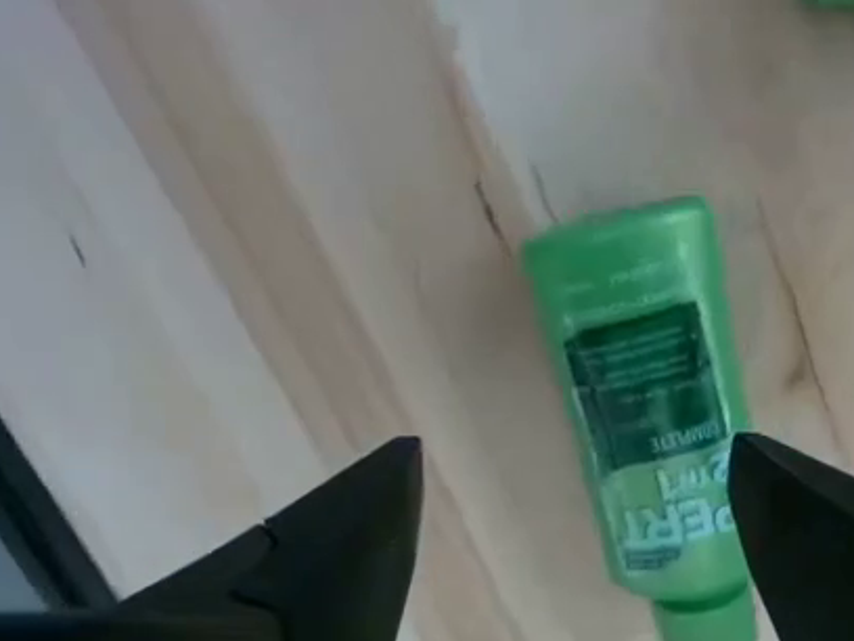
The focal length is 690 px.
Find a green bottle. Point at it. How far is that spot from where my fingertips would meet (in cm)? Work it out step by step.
Where the fingertips would meet: pixel (594, 476), depth ≈ 10.9 cm
Green bottle: pixel (645, 466), depth ≈ 13.1 cm
Forward = object depth - fingertip depth = 13.1 - 10.9 = 2.2 cm
Right of the fingertips ≈ 1.2 cm
Down from the fingertips ≈ 0.2 cm
Distance = √(forward² + right² + down²) = √(2.2² + 1.2² + 0.2²) = 2.5 cm
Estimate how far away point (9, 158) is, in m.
0.152
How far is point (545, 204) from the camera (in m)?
0.146
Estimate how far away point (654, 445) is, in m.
0.130
